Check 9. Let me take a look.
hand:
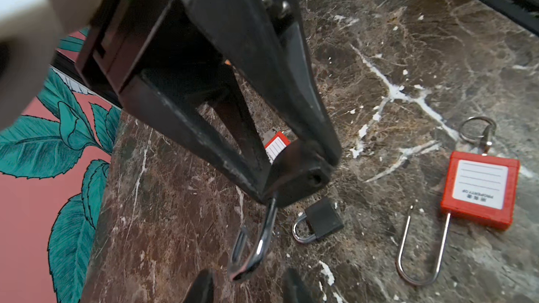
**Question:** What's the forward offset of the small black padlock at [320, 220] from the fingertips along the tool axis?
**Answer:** About 12.6 cm.

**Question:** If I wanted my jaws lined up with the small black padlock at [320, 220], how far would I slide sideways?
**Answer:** Right: 7.8 cm.

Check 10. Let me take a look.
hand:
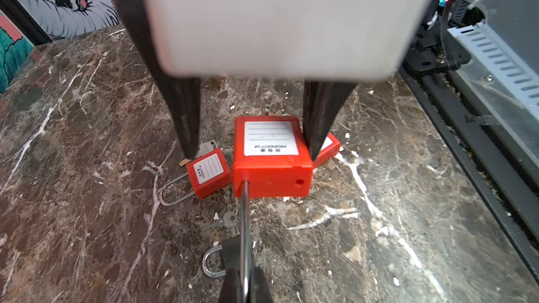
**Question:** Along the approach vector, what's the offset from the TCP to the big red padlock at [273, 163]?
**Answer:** About 4.0 cm.

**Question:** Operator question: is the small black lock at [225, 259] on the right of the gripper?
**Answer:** No.

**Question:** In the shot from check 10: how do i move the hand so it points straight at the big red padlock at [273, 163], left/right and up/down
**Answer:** Right: 1.5 cm; up: 2.5 cm.

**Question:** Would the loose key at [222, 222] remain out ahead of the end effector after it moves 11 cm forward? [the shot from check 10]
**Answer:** Yes.

